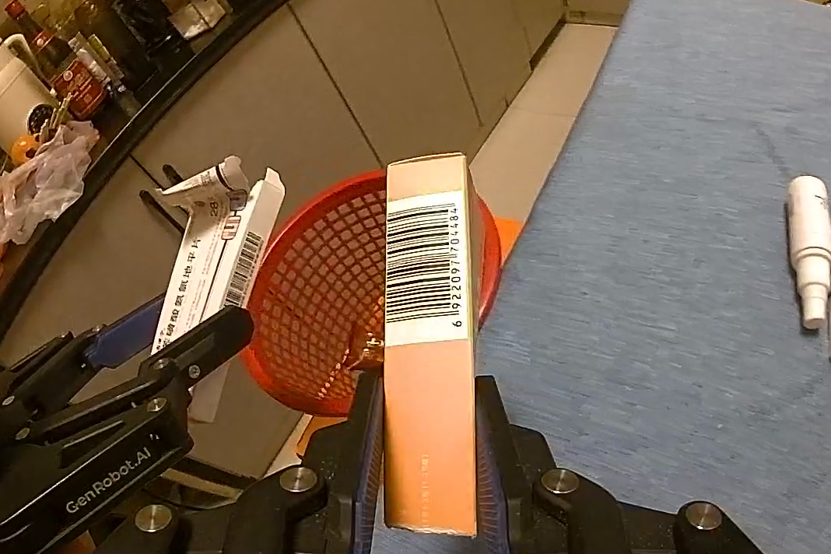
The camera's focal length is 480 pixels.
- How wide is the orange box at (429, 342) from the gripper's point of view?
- Approximately 22 mm.
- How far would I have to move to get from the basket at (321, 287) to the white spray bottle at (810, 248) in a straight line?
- About 393 mm apart.
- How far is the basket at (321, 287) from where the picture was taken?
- 439 mm.
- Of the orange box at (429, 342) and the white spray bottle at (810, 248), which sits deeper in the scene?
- The white spray bottle is further.
